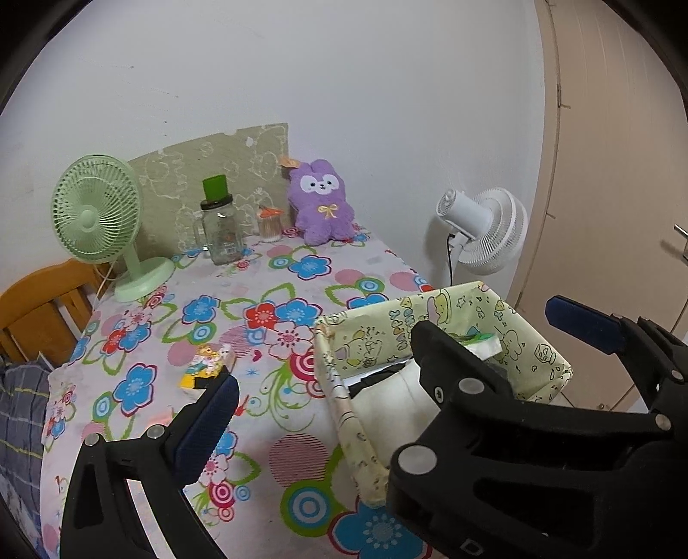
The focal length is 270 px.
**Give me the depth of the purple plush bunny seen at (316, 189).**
554 millimetres

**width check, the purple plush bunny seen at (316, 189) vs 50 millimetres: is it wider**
yes

